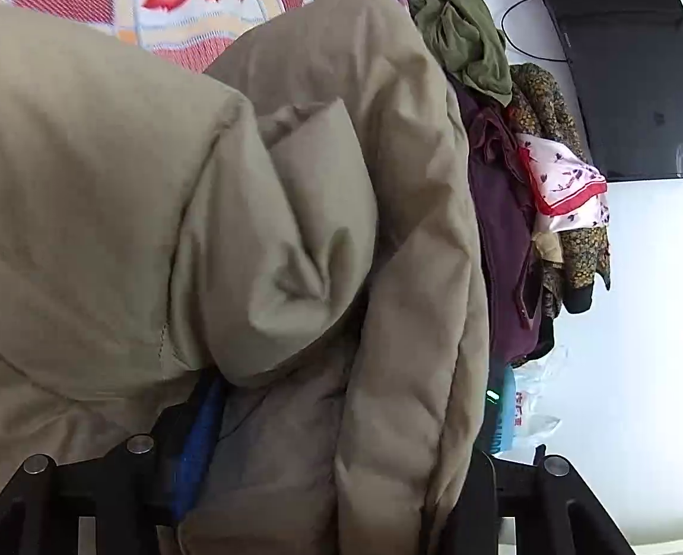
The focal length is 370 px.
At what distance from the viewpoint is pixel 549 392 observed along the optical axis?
93.4cm

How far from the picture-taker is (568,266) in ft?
1.95

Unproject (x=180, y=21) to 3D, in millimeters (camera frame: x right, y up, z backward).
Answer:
(-135, 229, -242)

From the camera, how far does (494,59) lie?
504 millimetres

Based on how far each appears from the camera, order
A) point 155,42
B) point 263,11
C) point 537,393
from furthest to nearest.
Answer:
point 537,393 → point 263,11 → point 155,42

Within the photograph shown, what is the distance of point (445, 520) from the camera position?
0.184ft

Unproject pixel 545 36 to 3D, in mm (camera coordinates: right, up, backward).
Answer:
(571, 637, -715)

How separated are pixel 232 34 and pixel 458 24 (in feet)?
1.36

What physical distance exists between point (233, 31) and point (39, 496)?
0.36 meters

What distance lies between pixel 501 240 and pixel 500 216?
1.61 inches

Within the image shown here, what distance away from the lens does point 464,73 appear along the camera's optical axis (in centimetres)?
53.6

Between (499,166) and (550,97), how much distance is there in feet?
0.59

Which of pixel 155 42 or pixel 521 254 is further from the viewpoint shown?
pixel 521 254

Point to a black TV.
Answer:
(628, 47)

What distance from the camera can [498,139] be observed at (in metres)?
0.52

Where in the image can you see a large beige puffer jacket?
(70, 183)

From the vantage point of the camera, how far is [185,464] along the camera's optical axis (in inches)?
2.61

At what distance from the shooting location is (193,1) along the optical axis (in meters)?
0.24

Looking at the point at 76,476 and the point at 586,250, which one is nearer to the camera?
the point at 76,476
